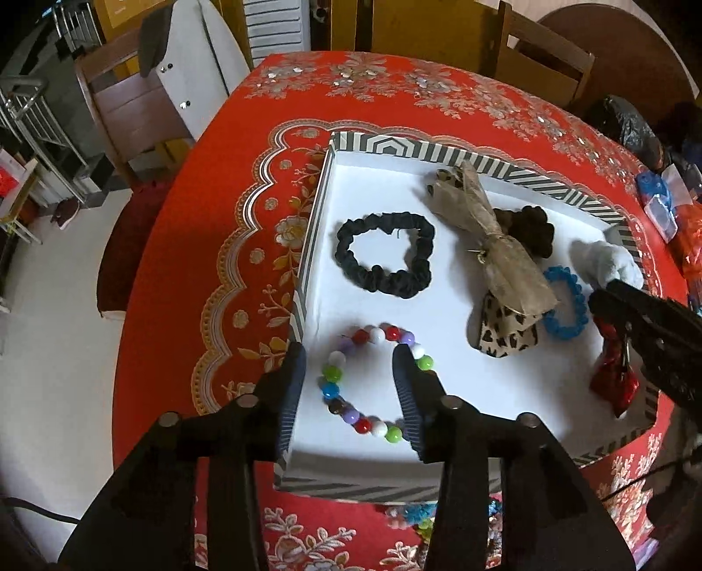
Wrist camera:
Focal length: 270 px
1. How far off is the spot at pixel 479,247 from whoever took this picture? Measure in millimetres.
It's 185 millimetres away.
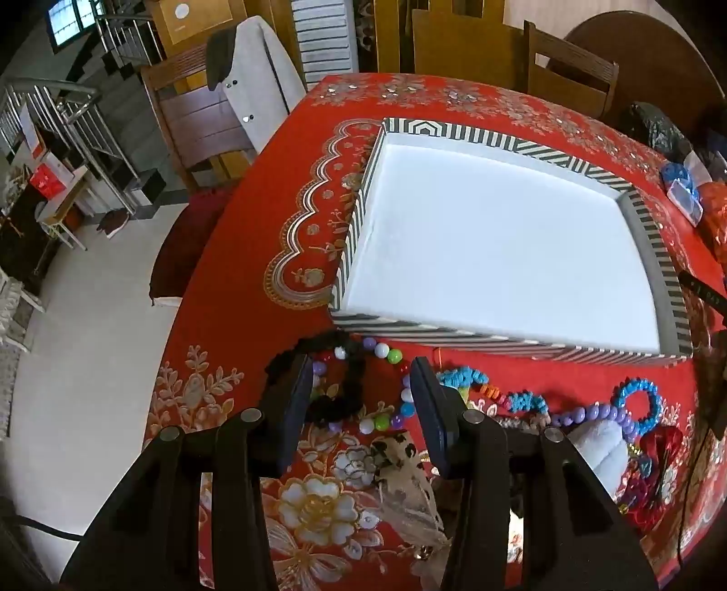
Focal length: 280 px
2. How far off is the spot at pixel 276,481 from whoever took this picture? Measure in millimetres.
It's 144 millimetres away.
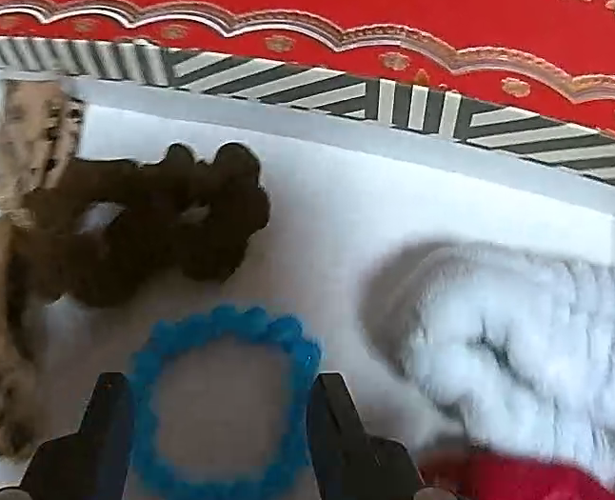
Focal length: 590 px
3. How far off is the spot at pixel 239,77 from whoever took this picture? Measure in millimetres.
It's 191 millimetres away.
